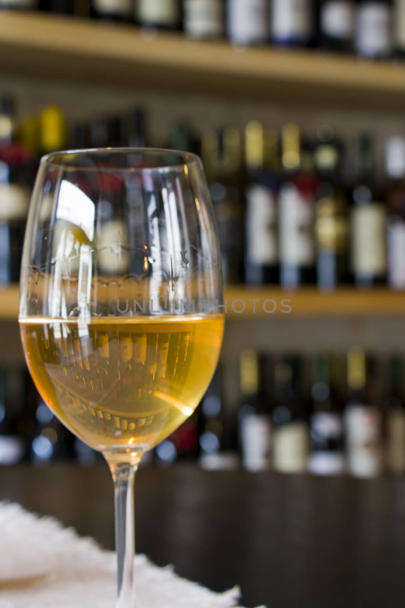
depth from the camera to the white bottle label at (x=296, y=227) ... 2.00 m
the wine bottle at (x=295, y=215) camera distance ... 2.00 m
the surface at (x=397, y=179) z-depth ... 2.27 m
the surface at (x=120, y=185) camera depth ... 0.94 m
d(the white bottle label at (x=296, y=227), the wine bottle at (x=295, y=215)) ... 0.02 m
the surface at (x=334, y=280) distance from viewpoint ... 2.12 m
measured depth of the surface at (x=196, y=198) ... 0.97 m
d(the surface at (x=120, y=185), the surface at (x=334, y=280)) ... 1.22 m
